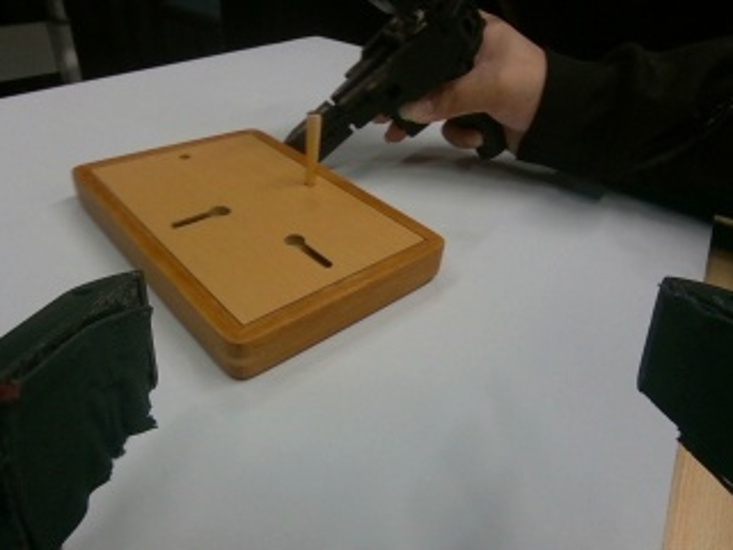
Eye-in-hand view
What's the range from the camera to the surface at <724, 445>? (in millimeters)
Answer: 78 mm
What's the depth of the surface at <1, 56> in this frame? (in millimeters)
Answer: 1215 mm
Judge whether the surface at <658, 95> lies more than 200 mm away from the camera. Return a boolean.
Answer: true
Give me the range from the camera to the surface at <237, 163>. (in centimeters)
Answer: 28.7 cm
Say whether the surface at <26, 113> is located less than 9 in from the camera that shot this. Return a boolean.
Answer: false
